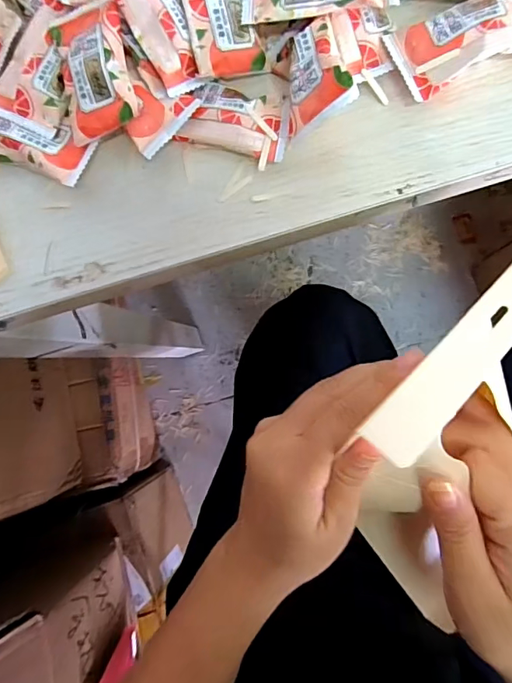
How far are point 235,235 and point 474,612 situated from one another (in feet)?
0.68

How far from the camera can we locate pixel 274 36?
0.802ft

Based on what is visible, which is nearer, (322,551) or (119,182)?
(322,551)

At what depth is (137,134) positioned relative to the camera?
0.24 metres

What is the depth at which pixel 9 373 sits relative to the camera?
59.2 centimetres

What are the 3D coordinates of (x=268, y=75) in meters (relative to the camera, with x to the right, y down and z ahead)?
(0.007, -0.142, 0.246)

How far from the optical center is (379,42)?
9.26 inches

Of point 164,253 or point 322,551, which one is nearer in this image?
point 322,551

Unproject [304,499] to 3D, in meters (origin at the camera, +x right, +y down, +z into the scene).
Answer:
(0.021, 0.068, 0.210)

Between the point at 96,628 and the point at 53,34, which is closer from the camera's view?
the point at 53,34

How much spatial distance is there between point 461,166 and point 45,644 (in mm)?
570

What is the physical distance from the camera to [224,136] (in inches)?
9.48

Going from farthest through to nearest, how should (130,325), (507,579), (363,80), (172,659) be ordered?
(130,325), (172,659), (363,80), (507,579)

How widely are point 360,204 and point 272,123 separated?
0.06 m

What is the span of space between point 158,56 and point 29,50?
7.1cm

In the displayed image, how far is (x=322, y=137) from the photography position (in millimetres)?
242

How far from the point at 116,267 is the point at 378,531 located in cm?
20.5

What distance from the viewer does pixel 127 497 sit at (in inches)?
28.86

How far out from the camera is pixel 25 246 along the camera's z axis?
0.839ft

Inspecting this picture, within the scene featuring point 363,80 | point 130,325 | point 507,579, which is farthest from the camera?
point 130,325

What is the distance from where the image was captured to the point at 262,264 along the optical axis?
97.4cm

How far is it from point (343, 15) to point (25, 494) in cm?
58.4

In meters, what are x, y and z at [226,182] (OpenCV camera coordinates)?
(-0.016, -0.085, 0.248)
